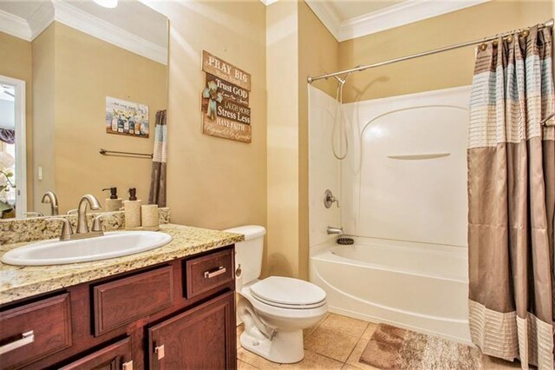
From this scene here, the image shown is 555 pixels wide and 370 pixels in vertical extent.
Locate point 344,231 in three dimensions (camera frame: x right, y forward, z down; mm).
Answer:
(690, 2934, 477)

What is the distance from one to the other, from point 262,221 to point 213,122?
2.89 feet

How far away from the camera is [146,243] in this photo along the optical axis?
3.73 feet

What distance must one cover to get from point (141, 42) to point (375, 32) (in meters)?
2.27

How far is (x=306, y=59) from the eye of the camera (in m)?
2.35

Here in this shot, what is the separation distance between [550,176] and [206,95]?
2.01m

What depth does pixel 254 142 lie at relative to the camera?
2246 mm

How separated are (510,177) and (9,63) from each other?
7.99 ft

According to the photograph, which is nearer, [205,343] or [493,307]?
[205,343]

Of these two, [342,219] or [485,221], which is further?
[342,219]

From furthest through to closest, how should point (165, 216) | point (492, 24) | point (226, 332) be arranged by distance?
point (492, 24), point (165, 216), point (226, 332)

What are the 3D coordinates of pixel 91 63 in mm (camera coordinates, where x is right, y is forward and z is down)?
(-824, 1265, -536)

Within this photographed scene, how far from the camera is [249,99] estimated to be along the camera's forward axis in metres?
2.19

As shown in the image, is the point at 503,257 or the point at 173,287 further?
the point at 503,257

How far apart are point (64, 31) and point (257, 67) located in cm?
135

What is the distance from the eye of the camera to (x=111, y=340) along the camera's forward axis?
80 cm

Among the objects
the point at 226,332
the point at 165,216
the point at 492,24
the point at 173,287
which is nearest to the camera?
the point at 173,287

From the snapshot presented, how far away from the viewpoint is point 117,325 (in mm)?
809

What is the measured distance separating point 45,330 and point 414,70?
3009 millimetres

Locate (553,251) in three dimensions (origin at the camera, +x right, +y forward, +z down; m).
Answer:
(1.48, 1.53, 0.35)

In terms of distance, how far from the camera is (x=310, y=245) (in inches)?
93.1

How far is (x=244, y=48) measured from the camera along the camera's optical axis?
7.10ft

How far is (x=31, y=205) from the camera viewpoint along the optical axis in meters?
1.12
